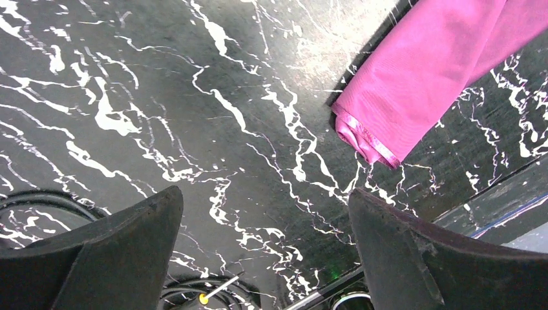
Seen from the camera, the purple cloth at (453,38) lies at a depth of 23.0 centimetres.
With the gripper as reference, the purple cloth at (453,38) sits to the right.
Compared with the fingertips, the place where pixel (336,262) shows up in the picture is lower.
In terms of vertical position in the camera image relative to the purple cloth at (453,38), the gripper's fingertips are further down.
